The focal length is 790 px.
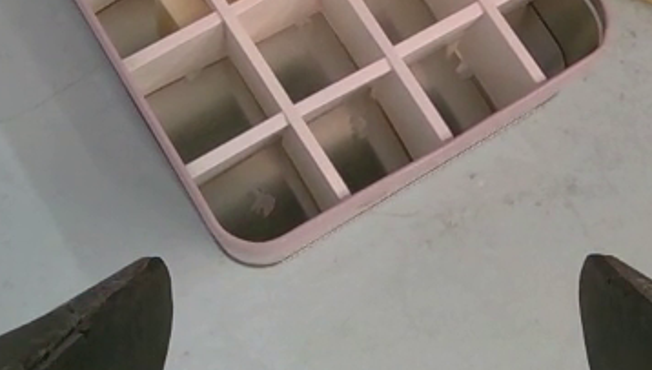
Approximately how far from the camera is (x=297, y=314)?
33.3 cm

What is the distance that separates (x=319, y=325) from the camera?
33.3 cm

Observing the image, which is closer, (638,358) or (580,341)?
(638,358)

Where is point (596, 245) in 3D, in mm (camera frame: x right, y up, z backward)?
(124, -27, -349)

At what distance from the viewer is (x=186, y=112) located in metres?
0.344

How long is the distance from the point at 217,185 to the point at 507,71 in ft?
0.432

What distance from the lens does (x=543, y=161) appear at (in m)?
0.356

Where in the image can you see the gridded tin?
[237, 239]

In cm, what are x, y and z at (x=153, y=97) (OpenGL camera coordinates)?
(-7.4, 3.8, -34.5)

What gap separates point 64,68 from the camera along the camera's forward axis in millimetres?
347

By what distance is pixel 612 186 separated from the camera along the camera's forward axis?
0.356 metres

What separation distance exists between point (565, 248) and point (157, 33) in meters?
0.205

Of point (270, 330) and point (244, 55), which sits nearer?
point (244, 55)

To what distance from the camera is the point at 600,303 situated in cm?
13.2

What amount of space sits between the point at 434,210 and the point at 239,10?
121 millimetres

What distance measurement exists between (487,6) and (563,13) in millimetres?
55

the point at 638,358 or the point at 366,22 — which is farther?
the point at 366,22

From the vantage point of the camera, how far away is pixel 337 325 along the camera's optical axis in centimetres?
33.3
